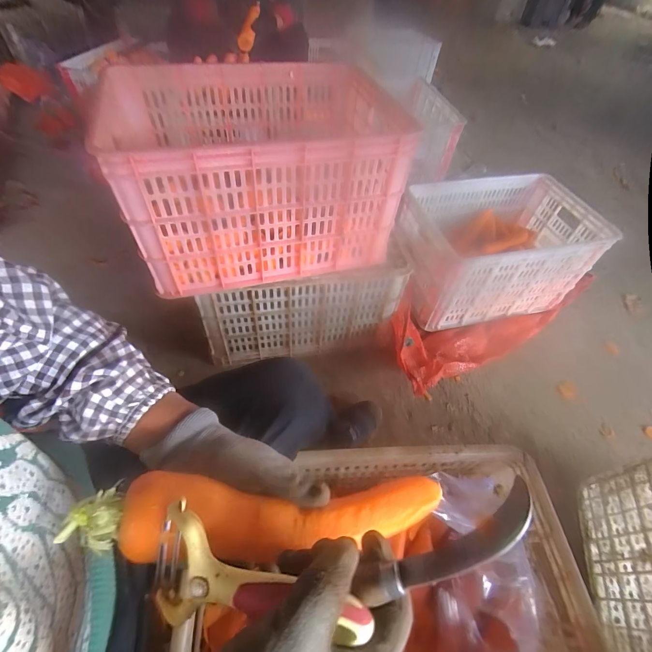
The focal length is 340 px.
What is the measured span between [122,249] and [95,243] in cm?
9.8

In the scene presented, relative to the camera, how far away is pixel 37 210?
1214mm

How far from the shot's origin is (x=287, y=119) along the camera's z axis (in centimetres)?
73.4

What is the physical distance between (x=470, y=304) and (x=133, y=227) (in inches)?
31.72

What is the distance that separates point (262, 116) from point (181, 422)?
0.697 m

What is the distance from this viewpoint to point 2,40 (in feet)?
5.125

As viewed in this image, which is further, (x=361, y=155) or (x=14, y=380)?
(x=361, y=155)

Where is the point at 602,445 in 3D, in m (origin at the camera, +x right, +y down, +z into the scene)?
(0.646, 0.278, 0.791)

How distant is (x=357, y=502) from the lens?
274 millimetres

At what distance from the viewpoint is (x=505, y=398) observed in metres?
0.859

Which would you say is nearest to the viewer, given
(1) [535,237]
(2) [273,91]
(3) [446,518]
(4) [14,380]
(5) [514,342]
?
(4) [14,380]

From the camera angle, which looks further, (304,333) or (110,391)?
(304,333)

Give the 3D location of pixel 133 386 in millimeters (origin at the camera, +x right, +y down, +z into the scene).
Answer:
(-158, 49, 278)

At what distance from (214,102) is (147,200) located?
1.076ft

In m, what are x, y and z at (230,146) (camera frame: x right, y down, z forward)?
(-0.132, -0.247, 0.467)

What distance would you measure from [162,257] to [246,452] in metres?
0.424

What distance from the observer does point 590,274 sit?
1059 mm

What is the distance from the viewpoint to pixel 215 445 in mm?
271

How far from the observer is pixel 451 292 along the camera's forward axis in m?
0.856

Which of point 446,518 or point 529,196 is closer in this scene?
point 446,518

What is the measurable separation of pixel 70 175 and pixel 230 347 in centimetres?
99.5

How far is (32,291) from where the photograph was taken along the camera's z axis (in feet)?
0.830

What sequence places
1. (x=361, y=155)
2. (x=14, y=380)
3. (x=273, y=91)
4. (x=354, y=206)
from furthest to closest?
(x=273, y=91) → (x=354, y=206) → (x=361, y=155) → (x=14, y=380)
